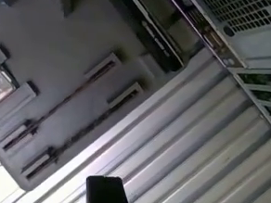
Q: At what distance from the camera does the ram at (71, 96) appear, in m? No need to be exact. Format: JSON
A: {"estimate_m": 0.36}
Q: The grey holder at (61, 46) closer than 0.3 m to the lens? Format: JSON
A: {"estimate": false}
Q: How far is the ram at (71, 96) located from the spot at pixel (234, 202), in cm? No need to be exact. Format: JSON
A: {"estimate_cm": 20}
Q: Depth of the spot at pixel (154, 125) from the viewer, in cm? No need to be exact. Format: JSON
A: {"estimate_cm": 39}
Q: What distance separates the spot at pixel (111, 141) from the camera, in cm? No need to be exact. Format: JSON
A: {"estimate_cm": 38}
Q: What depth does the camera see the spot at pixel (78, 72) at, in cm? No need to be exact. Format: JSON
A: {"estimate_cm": 36}
